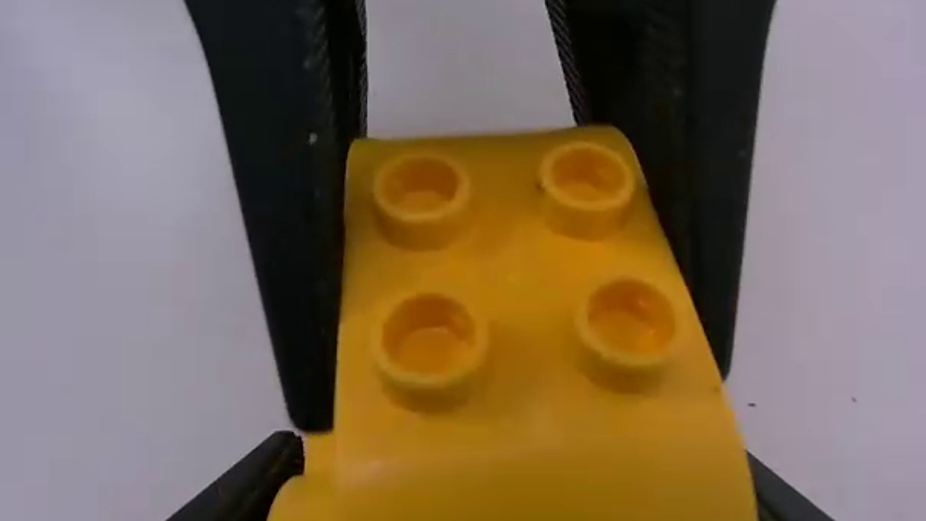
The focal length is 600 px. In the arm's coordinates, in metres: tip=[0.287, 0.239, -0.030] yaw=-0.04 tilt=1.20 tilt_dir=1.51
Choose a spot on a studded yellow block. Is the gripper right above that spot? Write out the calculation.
Studded yellow block: at (511, 261)
Spot straight below the gripper: (496, 464)
Offset right in the picture ≈ -0.001 m
Offset up in the picture ≈ 0.001 m
Picture right, in the arm's axes = (cos(yaw), sin(yaw)) = (cos(-0.04), sin(-0.04)) = (0.999, -0.040)
Picture up, in the arm's axes = (-sin(yaw), cos(yaw)) = (0.040, 0.999)
Move = offset right × picture right + offset up × picture up = -0.001 × (0.999, -0.040) + 0.001 × (0.040, 0.999) = (-0.001, 0.001) m
New position = tip + move = (0.287, 0.239) + (-0.001, 0.001) = (0.286, 0.240) m
Length of the move = √((-0.001)² + 0.001²) = 0.001 m
Lined up (within 0.02 m)? 0.001 < 0.02, so yes
